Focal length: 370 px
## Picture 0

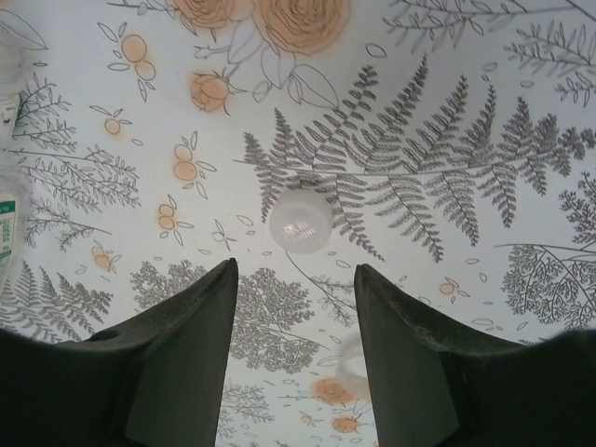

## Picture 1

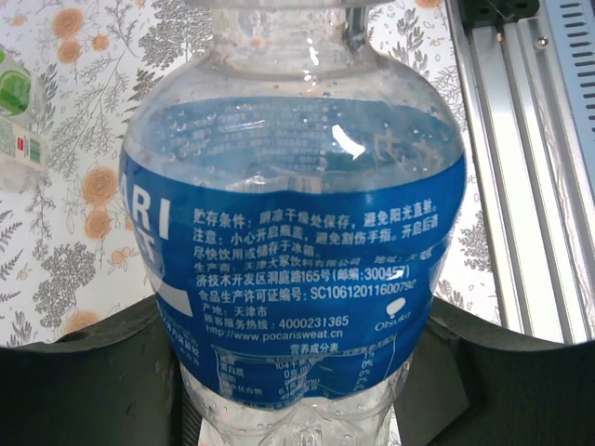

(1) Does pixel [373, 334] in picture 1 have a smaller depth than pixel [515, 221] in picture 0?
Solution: Yes.
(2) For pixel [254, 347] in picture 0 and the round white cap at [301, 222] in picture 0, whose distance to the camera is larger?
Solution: Pixel [254, 347] in picture 0.
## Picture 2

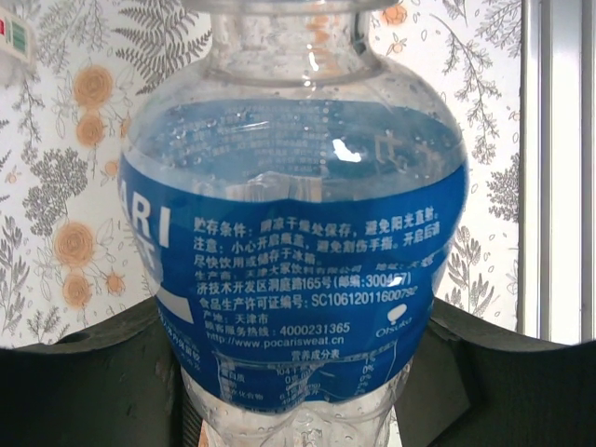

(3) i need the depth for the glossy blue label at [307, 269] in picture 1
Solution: 5 centimeters.
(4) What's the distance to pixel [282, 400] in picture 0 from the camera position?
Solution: 27 centimeters.
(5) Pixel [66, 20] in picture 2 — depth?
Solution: 34 centimeters.
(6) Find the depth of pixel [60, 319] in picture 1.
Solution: 35 centimeters.
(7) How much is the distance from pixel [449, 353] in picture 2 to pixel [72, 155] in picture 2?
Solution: 36 centimeters.
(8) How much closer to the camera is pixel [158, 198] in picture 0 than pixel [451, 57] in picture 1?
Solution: 15 centimeters.
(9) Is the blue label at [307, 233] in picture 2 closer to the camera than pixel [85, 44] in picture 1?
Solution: Yes.
